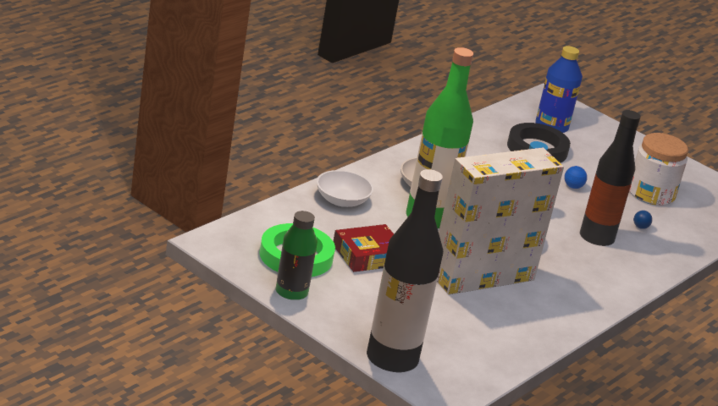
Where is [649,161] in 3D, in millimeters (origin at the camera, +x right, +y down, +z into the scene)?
(499, -70, 2736)

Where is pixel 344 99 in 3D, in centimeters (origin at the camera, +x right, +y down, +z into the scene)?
(-4.3, -29.8, 457.9)

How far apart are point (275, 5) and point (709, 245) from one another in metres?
2.62

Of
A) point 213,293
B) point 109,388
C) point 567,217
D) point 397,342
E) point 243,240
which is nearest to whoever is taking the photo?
point 397,342

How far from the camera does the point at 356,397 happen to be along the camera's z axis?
11.157 feet

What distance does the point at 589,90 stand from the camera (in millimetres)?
4896

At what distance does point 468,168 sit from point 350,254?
9.33 inches

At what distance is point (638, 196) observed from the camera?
2.77 metres

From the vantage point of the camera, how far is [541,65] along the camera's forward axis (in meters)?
4.99

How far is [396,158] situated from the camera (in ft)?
9.09

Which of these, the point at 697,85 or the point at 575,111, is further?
the point at 697,85

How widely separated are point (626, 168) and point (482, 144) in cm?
37.5

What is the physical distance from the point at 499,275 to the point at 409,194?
23.6cm

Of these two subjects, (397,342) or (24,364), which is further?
(24,364)

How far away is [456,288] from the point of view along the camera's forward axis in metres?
2.43

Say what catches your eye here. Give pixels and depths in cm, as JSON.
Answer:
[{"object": "ball", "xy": [576, 177], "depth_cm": 275.4}]

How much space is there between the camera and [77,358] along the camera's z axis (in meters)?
3.36

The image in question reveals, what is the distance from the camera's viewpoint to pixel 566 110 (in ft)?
9.60
